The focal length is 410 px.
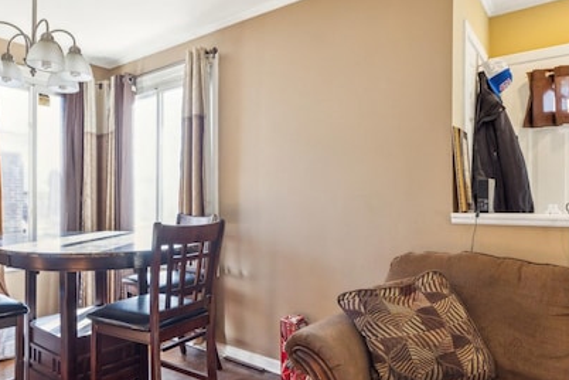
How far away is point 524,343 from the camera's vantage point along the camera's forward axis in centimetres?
181

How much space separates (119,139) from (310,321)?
235cm

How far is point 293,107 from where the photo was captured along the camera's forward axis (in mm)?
2826

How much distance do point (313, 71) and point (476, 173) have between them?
1.13 metres

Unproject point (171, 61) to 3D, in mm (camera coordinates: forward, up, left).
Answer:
(3502, 1097, 977)

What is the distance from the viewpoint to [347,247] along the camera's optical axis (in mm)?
2596

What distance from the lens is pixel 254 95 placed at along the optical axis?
3006 mm

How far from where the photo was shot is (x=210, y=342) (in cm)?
200

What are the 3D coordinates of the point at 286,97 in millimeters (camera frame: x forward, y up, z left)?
(2859, 620, 4)

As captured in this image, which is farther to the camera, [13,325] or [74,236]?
[74,236]

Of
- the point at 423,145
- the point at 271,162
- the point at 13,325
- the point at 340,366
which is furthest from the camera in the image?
the point at 271,162

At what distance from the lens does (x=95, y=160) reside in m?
3.71

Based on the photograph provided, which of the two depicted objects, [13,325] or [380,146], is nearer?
[13,325]

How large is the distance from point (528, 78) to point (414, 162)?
125 centimetres

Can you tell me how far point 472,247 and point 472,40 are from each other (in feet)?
4.12

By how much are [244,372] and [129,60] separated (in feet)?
9.66

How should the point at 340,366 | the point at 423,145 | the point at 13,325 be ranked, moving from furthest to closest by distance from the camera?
the point at 423,145 → the point at 13,325 → the point at 340,366

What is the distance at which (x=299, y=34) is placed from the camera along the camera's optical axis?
9.30 ft

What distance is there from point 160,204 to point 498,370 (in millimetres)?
2769

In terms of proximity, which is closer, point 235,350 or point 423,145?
point 423,145

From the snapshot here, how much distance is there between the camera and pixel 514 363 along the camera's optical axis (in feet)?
5.91

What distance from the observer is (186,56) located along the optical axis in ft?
10.6

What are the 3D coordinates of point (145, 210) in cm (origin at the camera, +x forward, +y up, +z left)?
(374, -19, 132)
